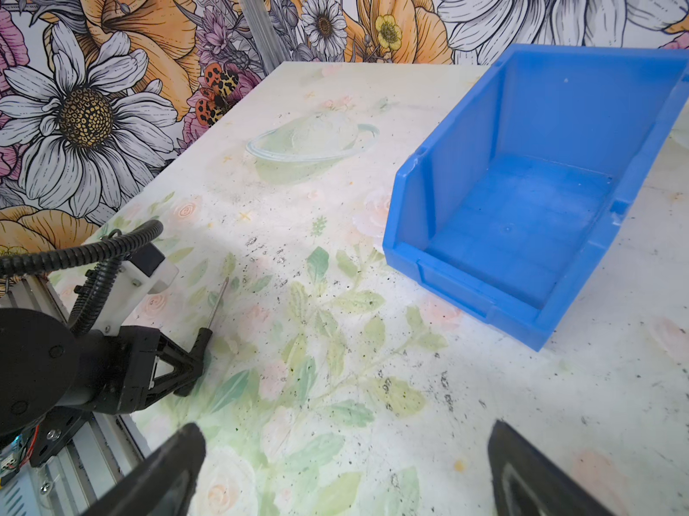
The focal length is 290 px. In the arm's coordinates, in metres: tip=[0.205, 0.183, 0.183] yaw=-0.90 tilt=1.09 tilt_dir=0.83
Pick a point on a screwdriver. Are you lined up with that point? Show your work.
Screwdriver: at (204, 334)
Going straight down, the gripper lands at: (404, 463)
Error right in the image ~ -0.223 m
Error up in the image ~ 0.129 m
Image right, in the arm's axes = (cos(yaw), sin(yaw)) = (cos(-0.90), sin(-0.90)) = (0.622, -0.783)
Image up, in the arm's axes = (-sin(yaw), cos(yaw)) = (0.783, 0.622)
Move = error right * image right + error up * image up = -0.223 * (0.622, -0.783) + 0.129 * (0.783, 0.622) = (-0.038, 0.255) m
New position = tip + move = (0.205, 0.183) + (-0.038, 0.255) = (0.167, 0.438) m
Length of the move = sqrt((-0.038)**2 + 0.255**2) = 0.258 m
Lined up (within 0.02 m)? 0.258 >= 0.02, so no
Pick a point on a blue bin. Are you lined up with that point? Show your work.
Blue bin: at (517, 187)
Going straight down, the gripper lands at: (404, 463)
Error right in the image ~ 0.166 m
Error up in the image ~ 0.256 m
Image right, in the arm's axes = (cos(yaw), sin(yaw)) = (cos(-0.90), sin(-0.90)) = (0.622, -0.783)
Image up, in the arm's axes = (-sin(yaw), cos(yaw)) = (0.783, 0.622)
Move = error right * image right + error up * image up = 0.166 * (0.622, -0.783) + 0.256 * (0.783, 0.622) = (0.304, 0.029) m
New position = tip + move = (0.205, 0.183) + (0.304, 0.029) = (0.509, 0.212) m
Length of the move = sqrt(0.304**2 + 0.029**2) = 0.305 m
Lined up (within 0.02 m)? 0.305 >= 0.02, so no
